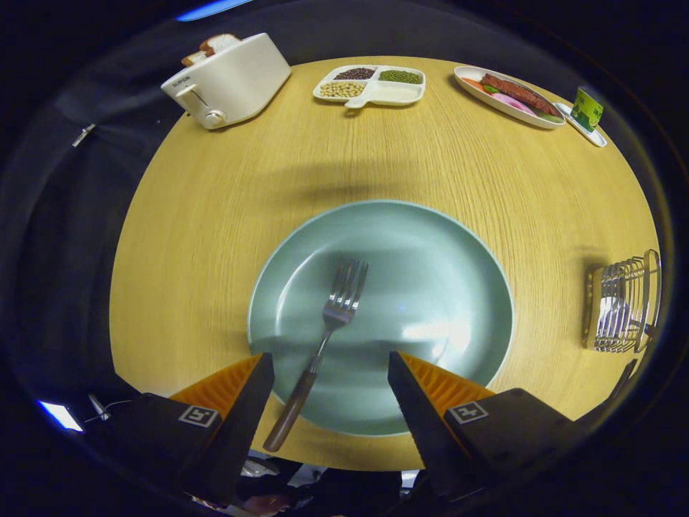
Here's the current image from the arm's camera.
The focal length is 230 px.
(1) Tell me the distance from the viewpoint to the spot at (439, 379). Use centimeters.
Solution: Maybe 10.0 centimeters.
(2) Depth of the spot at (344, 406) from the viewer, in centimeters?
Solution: 15.7 centimeters or so.
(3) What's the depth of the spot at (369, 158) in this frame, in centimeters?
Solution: Its depth is about 22.3 centimeters.
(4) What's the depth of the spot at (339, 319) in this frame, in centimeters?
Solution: Depth: 17.7 centimeters.
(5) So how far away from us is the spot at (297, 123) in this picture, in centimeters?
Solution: Close to 26.3 centimeters.
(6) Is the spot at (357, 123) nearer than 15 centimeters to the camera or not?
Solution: nope
